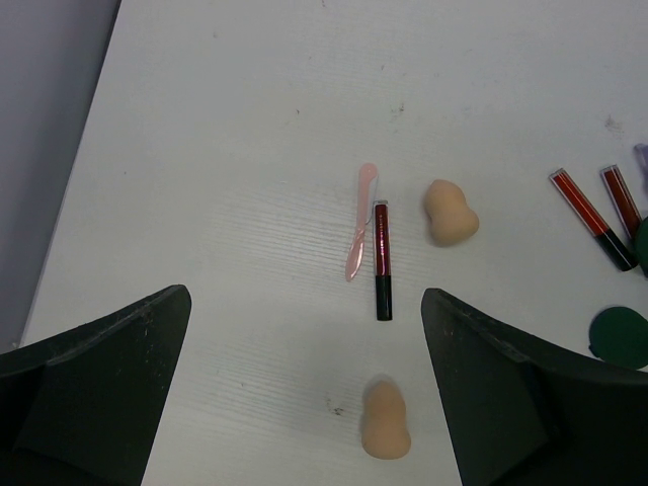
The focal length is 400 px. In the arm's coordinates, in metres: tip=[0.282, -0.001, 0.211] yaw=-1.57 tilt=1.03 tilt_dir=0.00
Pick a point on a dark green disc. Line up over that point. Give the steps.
Dark green disc: at (620, 329)
Going straight down, the gripper lands at: (314, 301)
Error right in the picture ≈ 0.258 m
Error up in the picture ≈ -0.022 m
Picture right, in the arm's axes = (cos(yaw), sin(yaw)) = (cos(-1.57), sin(-1.57)) = (0.001, -1.000)
Picture up, in the arm's axes = (-sin(yaw), cos(yaw)) = (1.000, 0.001)
Move = error right × picture right + error up × picture up = 0.258 × (0.001, -1.000) + (-0.022) × (1.000, 0.001) = (-0.022, -0.258) m
New position = tip + move = (0.282, -0.001) + (-0.022, -0.258) = (0.260, -0.259) m
Length of the move = √((-0.022)² + (-0.258)²) = 0.259 m
Already lined up (within 0.02 m)? 0.259 ≥ 0.02, so no
